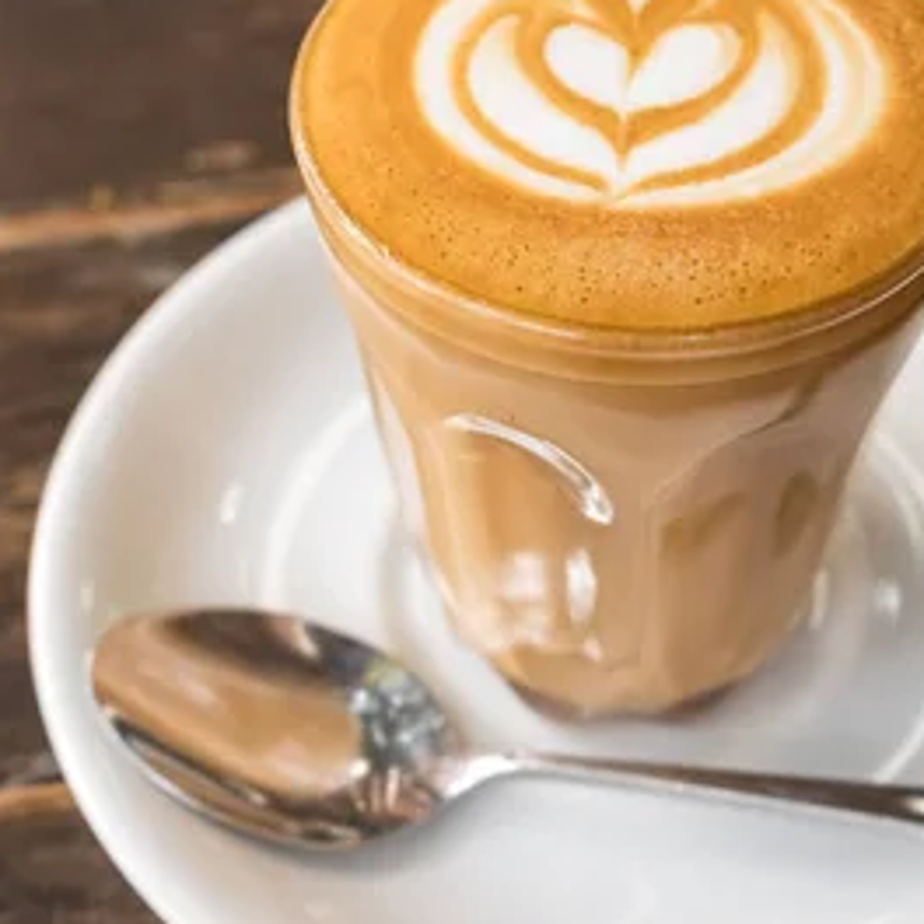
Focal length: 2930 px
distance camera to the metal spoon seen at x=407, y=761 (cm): 33.3
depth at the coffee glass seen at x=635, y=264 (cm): 29.8
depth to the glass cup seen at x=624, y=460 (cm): 31.3
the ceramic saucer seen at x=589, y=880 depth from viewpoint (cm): 32.5
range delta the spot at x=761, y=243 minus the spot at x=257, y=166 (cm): -12.5
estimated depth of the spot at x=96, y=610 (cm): 33.9
